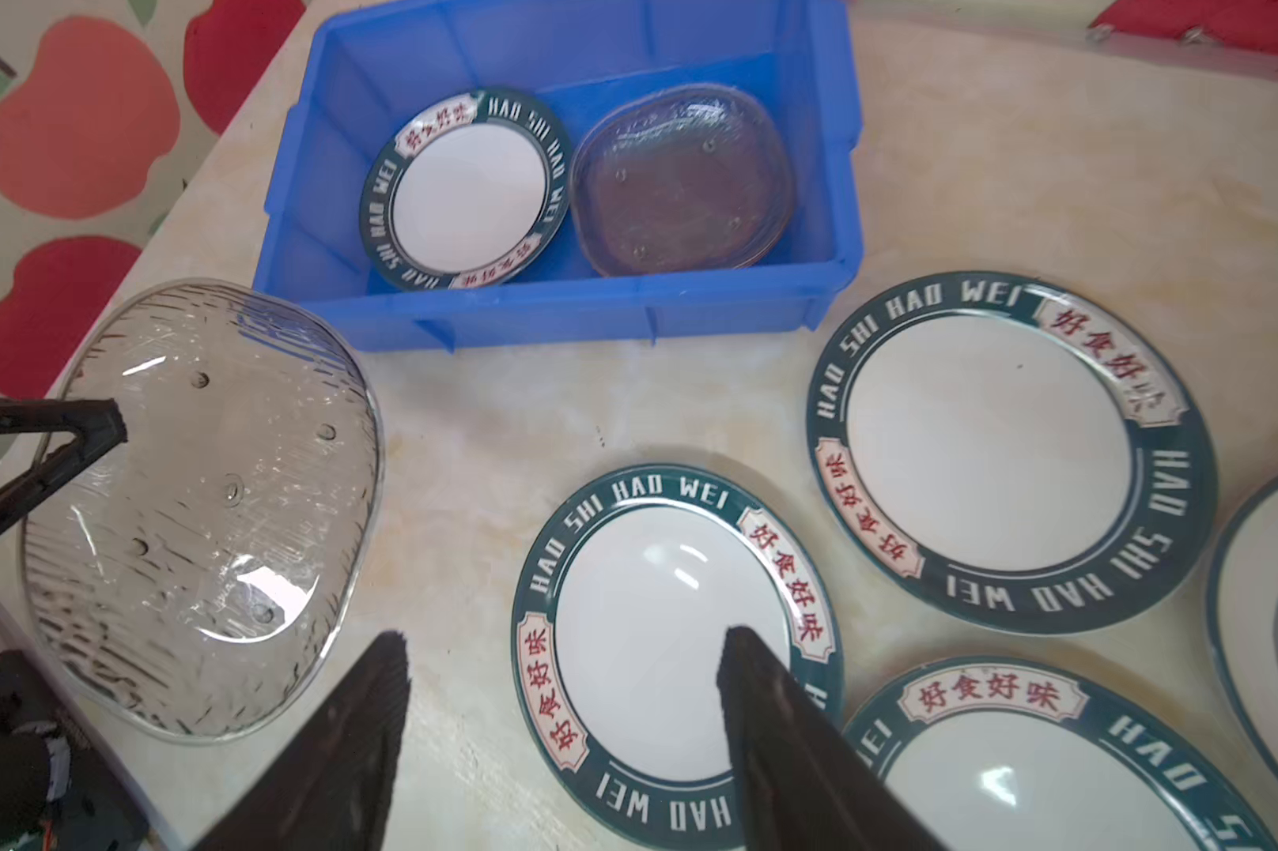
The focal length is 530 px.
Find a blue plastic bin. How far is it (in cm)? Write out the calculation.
Pixel: (704, 3)
Edge pixels: (278, 150), (859, 113)
Size in pixels = sqrt((859 - 278)^2 + (150 - 113)^2) = 582 px
Real size: about 37.4 cm
Depth = focal length * real size / size in pixels = 530 * 37.4 / 582 = 34.1 cm
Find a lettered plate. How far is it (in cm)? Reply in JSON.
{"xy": [1015, 754], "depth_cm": 25.5}
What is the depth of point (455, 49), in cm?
41.8
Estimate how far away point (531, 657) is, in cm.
31.4
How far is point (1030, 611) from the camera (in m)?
0.260
